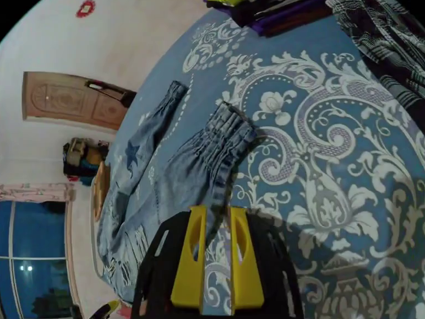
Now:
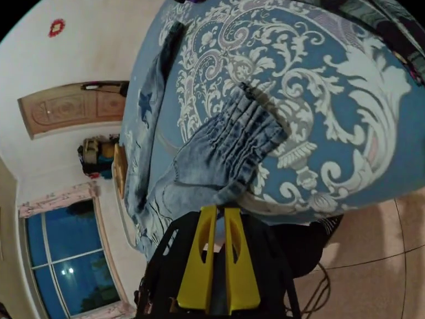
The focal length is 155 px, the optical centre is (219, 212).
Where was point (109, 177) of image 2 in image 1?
[88, 184]
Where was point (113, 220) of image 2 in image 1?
[81, 231]
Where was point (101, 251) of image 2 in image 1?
[63, 260]
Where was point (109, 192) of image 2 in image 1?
[84, 200]
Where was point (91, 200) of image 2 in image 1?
[64, 203]
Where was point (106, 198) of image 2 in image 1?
[80, 205]
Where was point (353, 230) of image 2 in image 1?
hidden
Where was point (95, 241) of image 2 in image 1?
[59, 246]
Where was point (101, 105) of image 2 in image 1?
[99, 108]
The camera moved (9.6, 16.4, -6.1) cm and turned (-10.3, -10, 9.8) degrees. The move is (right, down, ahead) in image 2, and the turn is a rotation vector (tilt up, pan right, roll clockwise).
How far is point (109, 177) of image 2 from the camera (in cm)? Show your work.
Match in image 1: (88, 184)
Lens distortion: too large to triangulate
Depth: about 318.3 cm
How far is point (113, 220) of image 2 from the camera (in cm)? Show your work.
Match in image 1: (81, 231)
Lens distortion: too large to triangulate
Depth: about 314.0 cm
